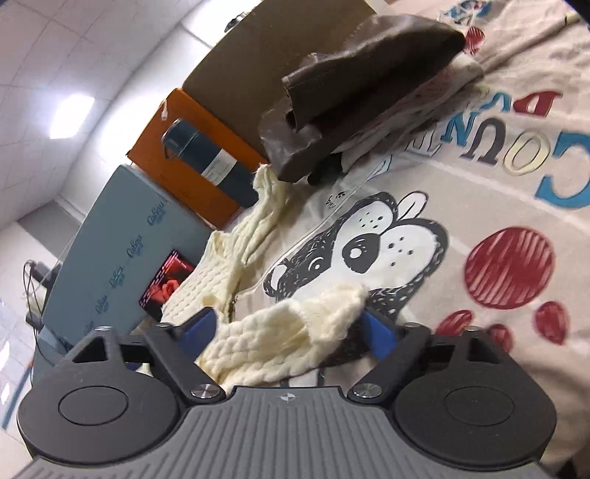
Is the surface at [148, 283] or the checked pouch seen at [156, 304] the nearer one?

Checked pouch not visible

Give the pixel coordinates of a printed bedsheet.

[516, 192]

